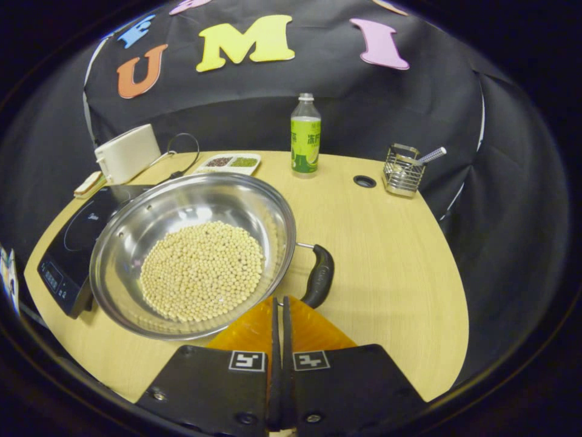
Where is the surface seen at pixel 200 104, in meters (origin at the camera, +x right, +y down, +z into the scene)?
(-0.329, -0.491, 0.556)

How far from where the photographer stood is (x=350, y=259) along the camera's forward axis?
0.254 meters

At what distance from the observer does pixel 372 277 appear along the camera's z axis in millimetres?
228

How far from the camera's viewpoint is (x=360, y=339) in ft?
0.531

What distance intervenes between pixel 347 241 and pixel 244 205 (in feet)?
0.533

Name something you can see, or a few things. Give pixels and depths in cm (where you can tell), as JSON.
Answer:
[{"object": "wire utensil holder", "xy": [403, 170]}, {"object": "steel pot", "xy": [200, 254], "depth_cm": 23.8}, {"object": "wooden table", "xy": [385, 273], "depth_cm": 23.2}, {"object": "green-labelled bottle", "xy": [306, 136], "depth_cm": 36.1}, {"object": "black induction cooktop", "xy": [70, 249]}, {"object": "white toaster", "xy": [127, 151], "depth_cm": 40.4}]

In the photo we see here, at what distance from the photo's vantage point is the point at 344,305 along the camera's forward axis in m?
0.199

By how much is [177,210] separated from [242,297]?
192mm

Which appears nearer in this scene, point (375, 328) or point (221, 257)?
point (375, 328)

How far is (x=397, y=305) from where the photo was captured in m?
0.191

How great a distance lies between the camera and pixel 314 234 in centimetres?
29.5

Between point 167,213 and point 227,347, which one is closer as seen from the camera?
point 227,347

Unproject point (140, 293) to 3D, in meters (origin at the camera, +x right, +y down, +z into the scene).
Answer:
(-0.192, 0.109, 0.177)

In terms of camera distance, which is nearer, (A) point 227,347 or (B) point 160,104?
(A) point 227,347

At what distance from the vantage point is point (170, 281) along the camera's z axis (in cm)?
20.1

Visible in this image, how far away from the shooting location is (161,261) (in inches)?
8.77

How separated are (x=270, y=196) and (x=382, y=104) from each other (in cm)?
58.5

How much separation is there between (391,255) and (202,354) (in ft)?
0.892
